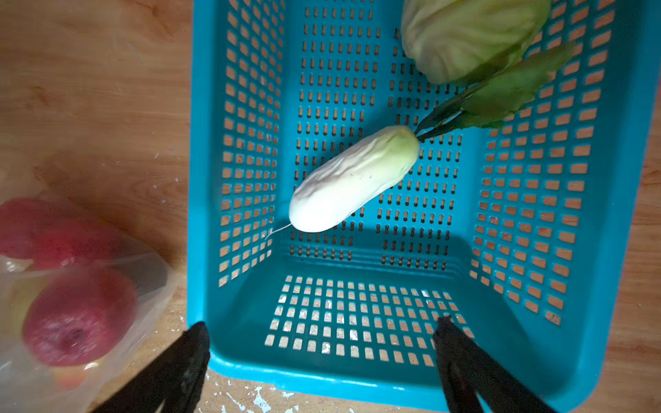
wrist-cam vertical offset from the gripper's centerline to the basket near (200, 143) (millimeters)	up: 52
the cucumber depth along approach from the fingertips (millimeters)	121
the basket side relative to gripper (left/right)	left
Up/down (gripper camera) from the tool axis to the cucumber	up
the cucumber left/right of gripper	right
